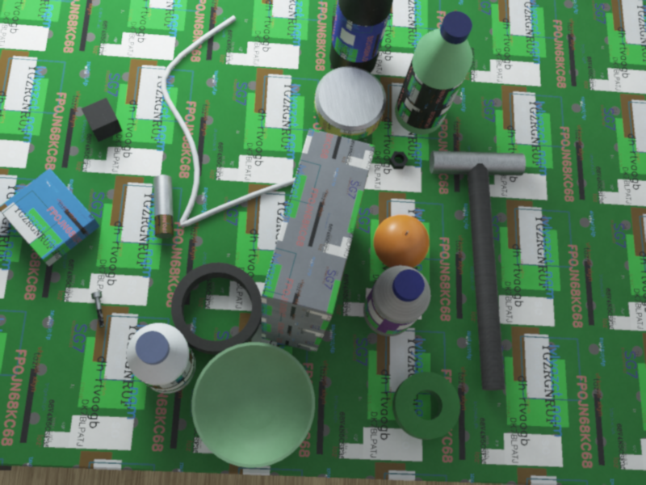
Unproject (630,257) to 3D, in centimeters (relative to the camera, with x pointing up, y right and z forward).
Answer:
(-1.8, 36.6, 88.9)

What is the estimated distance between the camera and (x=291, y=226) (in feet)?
2.123

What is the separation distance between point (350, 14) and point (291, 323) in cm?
34.6

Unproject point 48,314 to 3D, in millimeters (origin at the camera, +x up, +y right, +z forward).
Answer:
(-79, -300, 816)

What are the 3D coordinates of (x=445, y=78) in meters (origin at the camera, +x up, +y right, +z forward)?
(0.174, 0.129, 0.787)

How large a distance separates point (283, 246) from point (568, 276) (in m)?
0.400

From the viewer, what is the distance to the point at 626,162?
92.6cm

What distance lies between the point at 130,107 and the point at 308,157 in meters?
0.327

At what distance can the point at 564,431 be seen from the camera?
82.2 centimetres

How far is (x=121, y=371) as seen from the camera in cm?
80.4

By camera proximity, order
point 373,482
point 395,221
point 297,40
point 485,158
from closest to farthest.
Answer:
point 395,221
point 485,158
point 297,40
point 373,482

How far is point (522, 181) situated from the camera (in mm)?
907

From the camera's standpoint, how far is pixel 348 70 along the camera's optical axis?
0.894 meters

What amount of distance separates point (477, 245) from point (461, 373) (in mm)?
147

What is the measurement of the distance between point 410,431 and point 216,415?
20.6 cm

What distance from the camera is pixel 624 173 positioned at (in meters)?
0.921

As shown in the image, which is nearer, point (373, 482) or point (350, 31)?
point (350, 31)

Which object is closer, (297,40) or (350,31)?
(350,31)

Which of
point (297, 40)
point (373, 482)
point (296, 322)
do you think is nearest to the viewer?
point (296, 322)

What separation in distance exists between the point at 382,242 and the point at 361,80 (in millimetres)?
207

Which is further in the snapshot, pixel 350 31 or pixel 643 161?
pixel 643 161

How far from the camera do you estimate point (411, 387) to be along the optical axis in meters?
0.804

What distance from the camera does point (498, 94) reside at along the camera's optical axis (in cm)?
94.0
